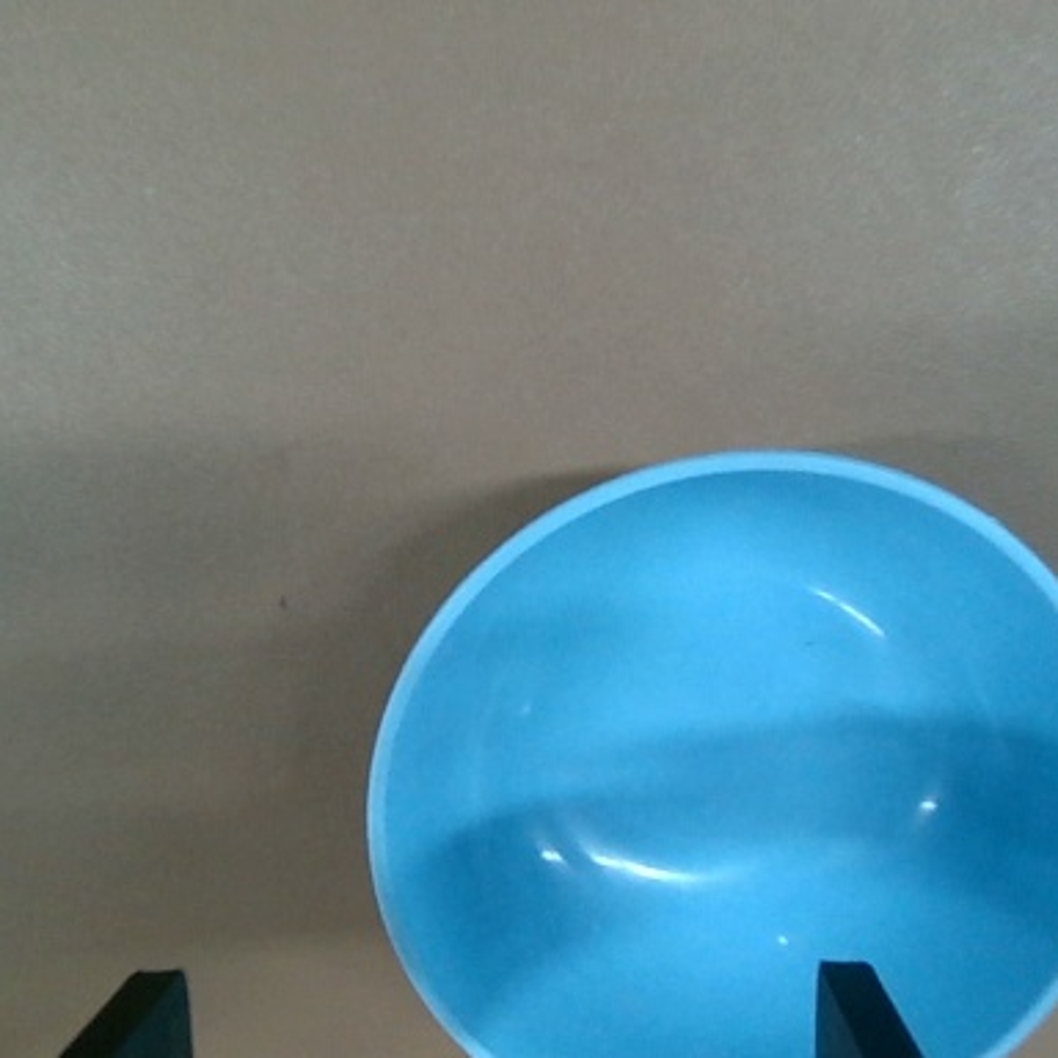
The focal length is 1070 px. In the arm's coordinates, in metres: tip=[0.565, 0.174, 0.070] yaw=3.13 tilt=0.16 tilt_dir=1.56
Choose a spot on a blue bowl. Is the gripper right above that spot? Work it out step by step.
Blue bowl: at (761, 717)
Going straight down, the gripper lands at: (526, 812)
Offset right in the picture ~ 0.050 m
Offset up in the picture ~ 0.016 m
Picture right, in the arm's axes = (cos(yaw), sin(yaw)) = (cos(3.13), sin(3.13)) = (-1.000, 0.012)
Picture up, in the arm's axes = (-sin(yaw), cos(yaw)) = (-0.012, -1.000)
Move = offset right * picture right + offset up * picture up = 0.050 * (-1.000, 0.012) + 0.016 * (-0.012, -1.000) = (-0.050, -0.015) m
New position = tip + move = (0.565, 0.174) + (-0.050, -0.015) = (0.515, 0.159) m
Length of the move = sqrt((-0.050)**2 + (-0.015)**2) = 0.052 m
Lined up (within 0.02 m)? 0.052 >= 0.02, so no
